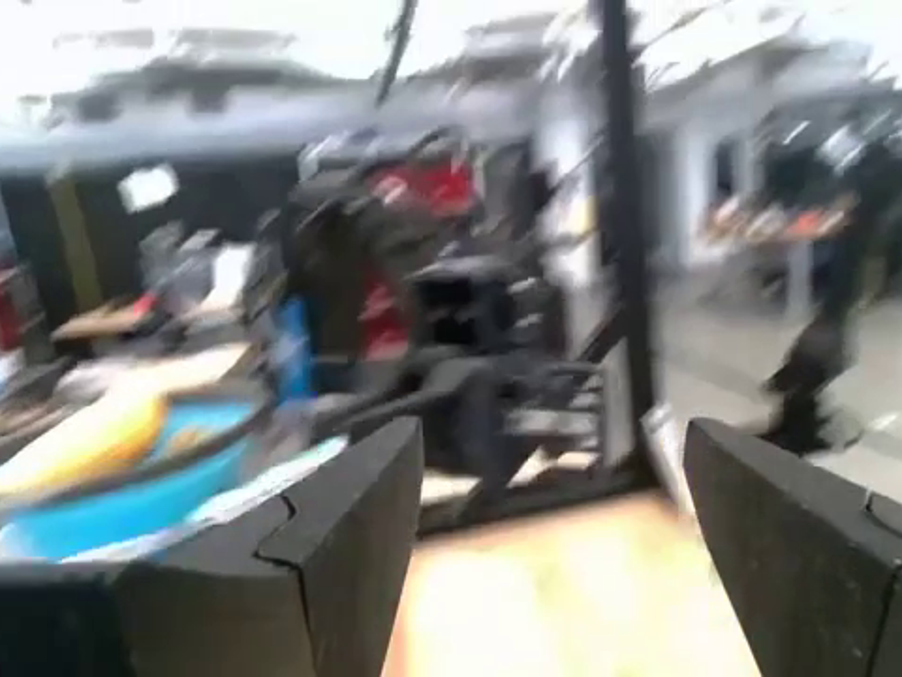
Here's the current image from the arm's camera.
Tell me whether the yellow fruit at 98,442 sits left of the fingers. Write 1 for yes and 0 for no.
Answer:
1
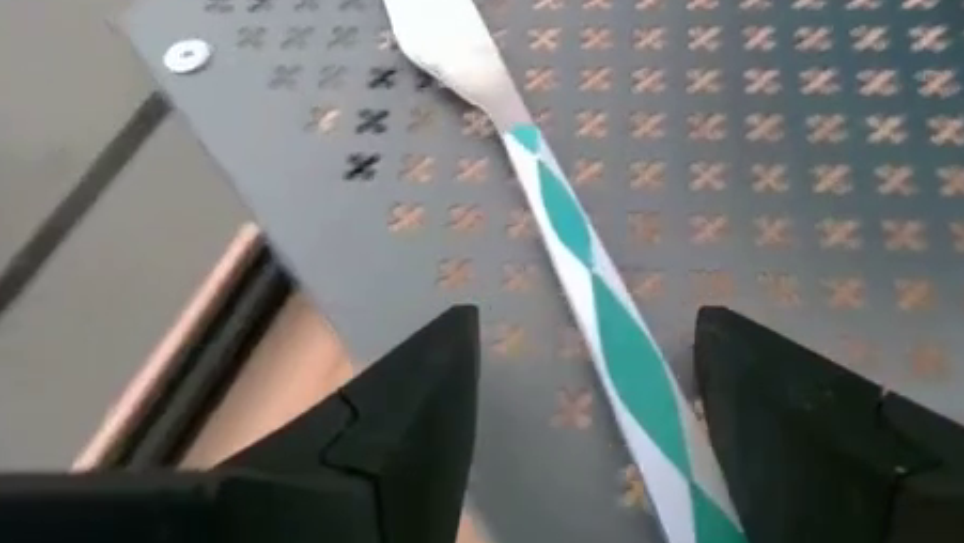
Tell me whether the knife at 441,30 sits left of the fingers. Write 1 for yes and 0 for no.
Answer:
1
